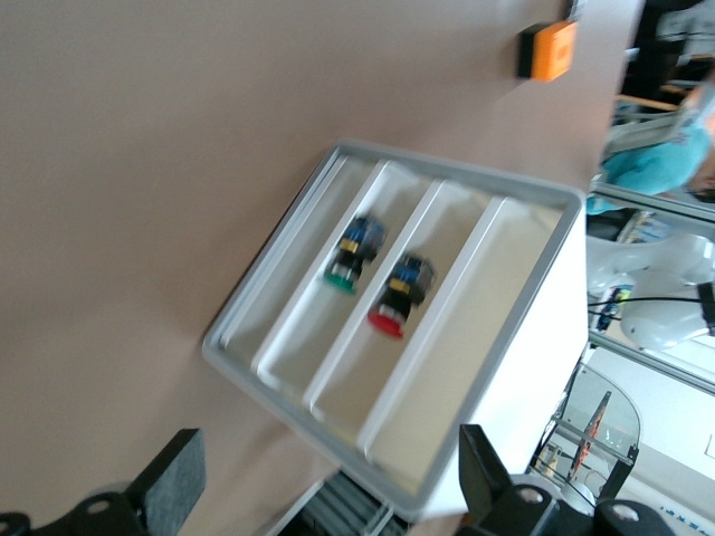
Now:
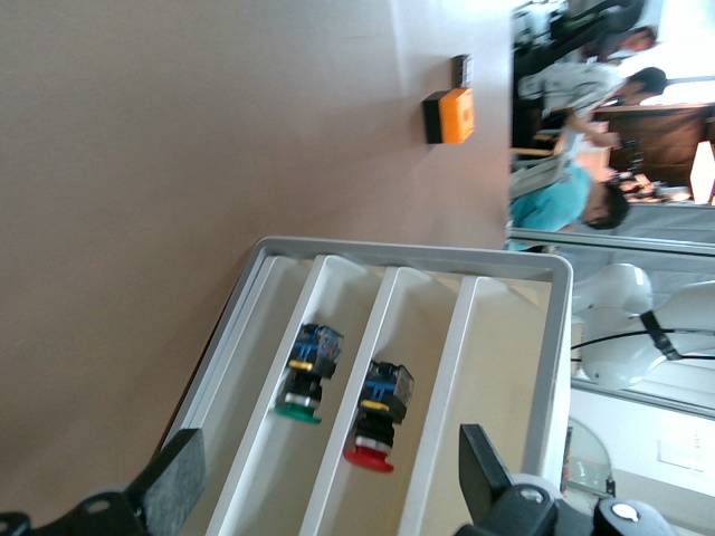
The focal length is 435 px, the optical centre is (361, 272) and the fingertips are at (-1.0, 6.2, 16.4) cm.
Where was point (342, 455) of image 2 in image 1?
[365, 319]
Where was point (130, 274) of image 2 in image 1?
[230, 150]
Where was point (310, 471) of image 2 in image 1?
[338, 326]
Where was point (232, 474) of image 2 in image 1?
[282, 316]
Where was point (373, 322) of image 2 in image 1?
[411, 222]
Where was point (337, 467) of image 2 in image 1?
[359, 324]
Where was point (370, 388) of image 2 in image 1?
[398, 273]
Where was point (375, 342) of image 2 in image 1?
[410, 238]
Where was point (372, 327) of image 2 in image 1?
[409, 226]
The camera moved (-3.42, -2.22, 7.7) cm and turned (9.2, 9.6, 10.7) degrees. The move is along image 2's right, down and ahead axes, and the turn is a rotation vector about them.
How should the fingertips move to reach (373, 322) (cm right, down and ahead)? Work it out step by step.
Same point in image 1: (411, 222)
Lens distortion: small
With the camera's turn undone = (411, 222) rotated by (-9.2, -9.6, -10.7) degrees = (335, 290)
Parallax in x = 335 - 373 = -38 px
Pixels from centre = 335 - 361 = -26 px
Depth = (focal length * move right - pixels from centre * move ahead) / parallax = (435 * (-3.42) - (-26) * 7.7) / (-38) = (-1487.7 - (-200.2)) / (-38) = -1287.5 / (-38) = 33.9 cm
Right of the camera = (x - centre x) * depth / focal length = (373 - 361) * 33.9 / 435 = 0.9 cm
Down from the camera = (y - centre y) * depth / focal length = (322 - 272) * 33.9 / 435 = 3.9 cm
Offset = (right, down, depth) - fingertips = (0.9, 3.9, 33.9) - (-1.0, 6.2, 16.4) = (1.9, -2.3, 17.5) cm
Between the fingers? no
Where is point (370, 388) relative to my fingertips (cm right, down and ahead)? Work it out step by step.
Same point in image 1: (398, 273)
Lens distortion: small
With the camera's turn undone = (398, 273) rotated by (-9.2, -9.6, -10.7) degrees = (331, 343)
Parallax in y = 343 - 388 = -45 px
Pixels from centre = 343 - 272 = 71 px
Depth = (focal length * move down - pixels from centre * move ahead) / parallax = (435 * (-2.22) - 71 * 7.7) / (-45) = (-965.7 - 546.7) / (-45) = -1512.4 / (-45) = 33.6 cm
Right of the camera = (x - centre x) * depth / focal length = (370 - 361) * 33.6 / 435 = 0.7 cm
Down from the camera = (y - centre y) * depth / focal length = (388 - 272) * 33.6 / 435 = 9.0 cm
Offset = (right, down, depth) - fingertips = (0.7, 9.0, 33.6) - (-1.0, 6.2, 16.4) = (1.7, 2.8, 17.2) cm
Between the fingers? no
